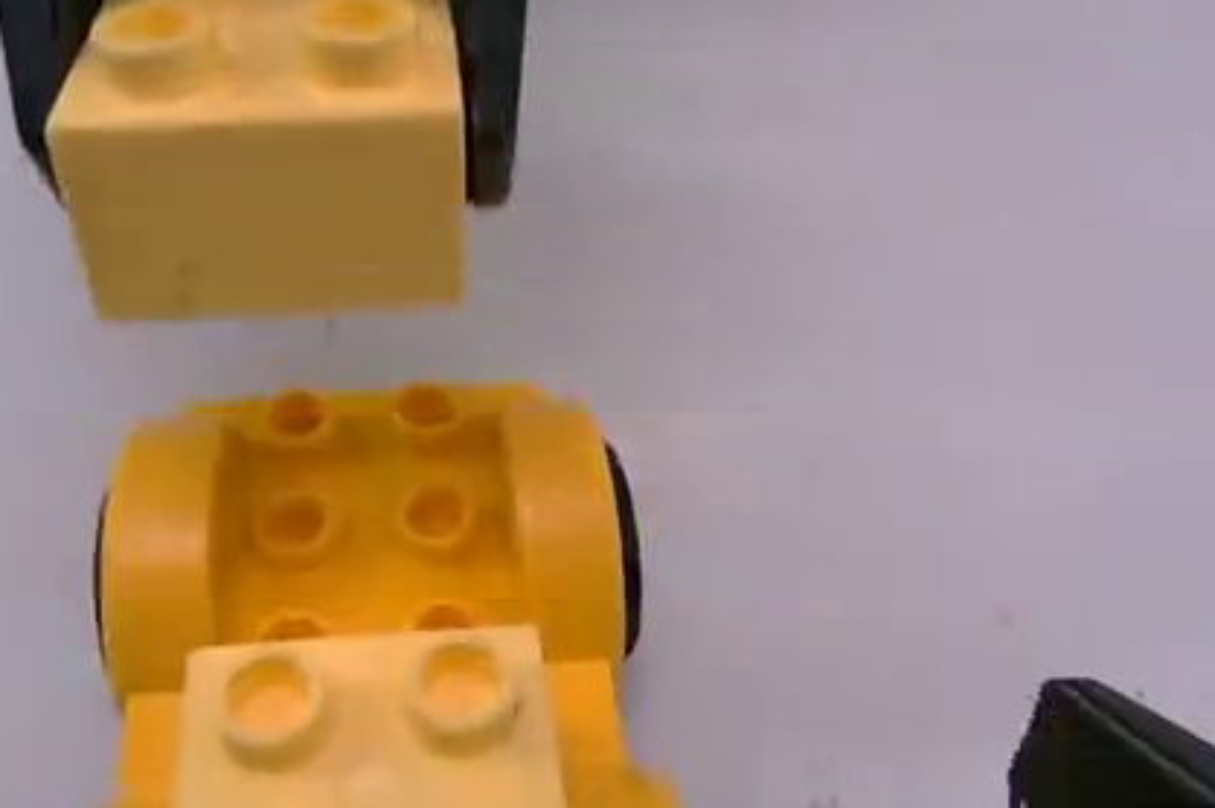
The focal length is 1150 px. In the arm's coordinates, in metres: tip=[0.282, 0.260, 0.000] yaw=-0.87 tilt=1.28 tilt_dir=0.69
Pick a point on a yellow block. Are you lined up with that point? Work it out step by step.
Yellow block: pixel (271, 219)
Going straight down, the gripper lands at: (485, 751)
Error right in the picture ≈ -0.018 m
Error up in the picture ≈ 0.027 m
Picture right, in the arm's axes = (cos(yaw), sin(yaw)) = (cos(-0.87), sin(-0.87)) = (0.645, -0.764)
Picture up, in the arm's axes = (-sin(yaw), cos(yaw)) = (0.764, 0.645)
Move = error right × picture right + error up × picture up = -0.018 × (0.645, -0.764) + 0.027 × (0.764, 0.645) = (0.009, 0.031) m
Target = tip + move = (0.282, 0.260) + (0.009, 0.031) = (0.291, 0.291) m
Length of the move = √(0.009² + 0.031²) = 0.032 m
Lined up (within 0.02 m)? 0.032 ≥ 0.02, so no
